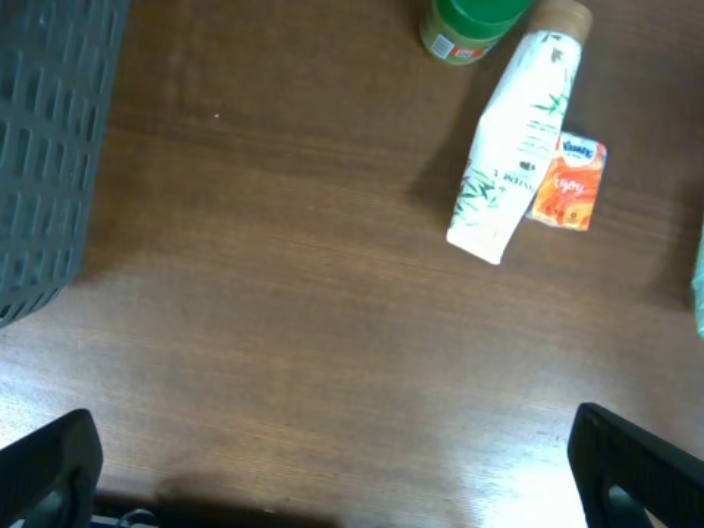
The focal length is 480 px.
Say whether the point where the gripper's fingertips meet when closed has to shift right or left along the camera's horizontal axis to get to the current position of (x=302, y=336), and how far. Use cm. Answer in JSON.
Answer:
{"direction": "left", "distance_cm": 4.0}

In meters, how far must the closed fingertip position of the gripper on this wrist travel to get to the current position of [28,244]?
0.300

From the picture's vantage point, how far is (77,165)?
356 millimetres

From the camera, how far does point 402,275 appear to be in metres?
0.424

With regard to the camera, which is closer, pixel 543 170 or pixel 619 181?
pixel 543 170

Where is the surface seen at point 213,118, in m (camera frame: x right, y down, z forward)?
(-0.120, -0.126, 0.407)

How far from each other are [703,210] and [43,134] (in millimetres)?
538

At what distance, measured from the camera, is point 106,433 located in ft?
1.354

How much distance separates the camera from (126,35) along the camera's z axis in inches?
15.73

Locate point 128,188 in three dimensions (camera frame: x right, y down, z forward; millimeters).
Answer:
(-193, -65, 405)

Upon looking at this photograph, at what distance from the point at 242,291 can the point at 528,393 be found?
27.5 cm

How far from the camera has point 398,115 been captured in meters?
0.418

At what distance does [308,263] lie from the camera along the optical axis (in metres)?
0.418

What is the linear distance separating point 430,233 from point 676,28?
28.9cm

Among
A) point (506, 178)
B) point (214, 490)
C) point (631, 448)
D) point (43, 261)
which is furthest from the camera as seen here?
point (214, 490)

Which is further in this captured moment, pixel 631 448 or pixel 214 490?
pixel 214 490

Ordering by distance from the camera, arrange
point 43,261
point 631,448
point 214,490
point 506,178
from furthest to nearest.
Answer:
point 214,490 → point 506,178 → point 43,261 → point 631,448

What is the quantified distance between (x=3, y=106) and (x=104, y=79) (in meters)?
0.149

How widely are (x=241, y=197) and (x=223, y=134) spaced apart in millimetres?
56

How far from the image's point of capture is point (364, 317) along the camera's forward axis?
424mm

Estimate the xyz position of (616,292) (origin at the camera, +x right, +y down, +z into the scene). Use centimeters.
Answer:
(24.1, 2.6, 43.8)

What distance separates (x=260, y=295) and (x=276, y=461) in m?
0.150

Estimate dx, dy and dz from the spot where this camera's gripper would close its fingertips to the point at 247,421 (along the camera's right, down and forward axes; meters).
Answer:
(-0.090, 0.106, 0.326)

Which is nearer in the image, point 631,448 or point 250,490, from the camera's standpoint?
point 631,448

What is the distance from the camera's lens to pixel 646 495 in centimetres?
7.4

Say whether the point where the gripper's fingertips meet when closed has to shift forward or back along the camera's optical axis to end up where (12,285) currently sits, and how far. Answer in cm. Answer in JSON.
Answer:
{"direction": "forward", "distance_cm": 20.0}

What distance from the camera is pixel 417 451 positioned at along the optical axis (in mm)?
433
